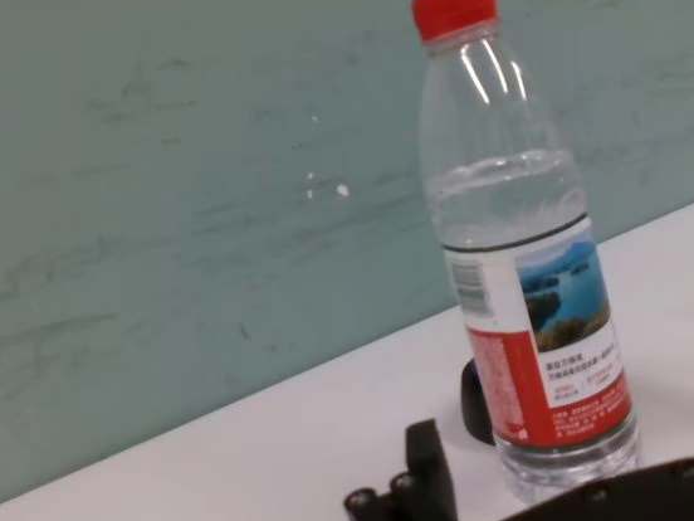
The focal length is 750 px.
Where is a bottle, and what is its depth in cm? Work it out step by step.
Position in the image: (504, 191)
Opposite edges: (445, 254), (586, 214)
Size in pixels = √((586 − 445)² + (254 − 214)²) = 147 px
Physical size ≈ 5.8 cm
Depth = focal length × physical size ÷ size in pixels = 750 × 5.8 ÷ 147 = 29.6 cm
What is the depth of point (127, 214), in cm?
51.3
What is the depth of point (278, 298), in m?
0.568
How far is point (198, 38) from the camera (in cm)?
52.0
